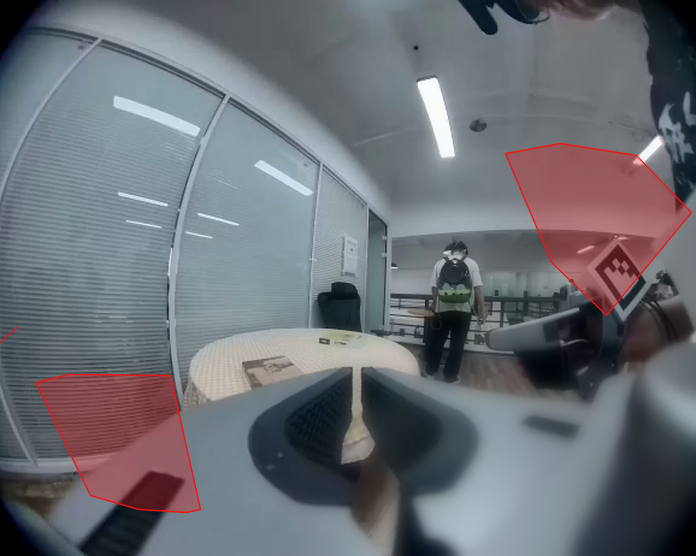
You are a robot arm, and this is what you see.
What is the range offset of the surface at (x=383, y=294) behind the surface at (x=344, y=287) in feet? around 5.0ft
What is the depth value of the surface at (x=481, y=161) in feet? around 7.7ft
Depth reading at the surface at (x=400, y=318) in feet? around 11.7ft
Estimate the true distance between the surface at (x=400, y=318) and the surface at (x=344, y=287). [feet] around 7.1ft
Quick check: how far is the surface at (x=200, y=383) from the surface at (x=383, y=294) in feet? around 10.4ft
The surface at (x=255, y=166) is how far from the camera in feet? around 3.8ft
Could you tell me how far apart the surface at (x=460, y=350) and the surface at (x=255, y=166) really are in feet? around 8.7ft
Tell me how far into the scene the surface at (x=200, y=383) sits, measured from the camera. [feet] around 1.3ft
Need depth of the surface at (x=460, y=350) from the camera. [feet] around 5.9ft
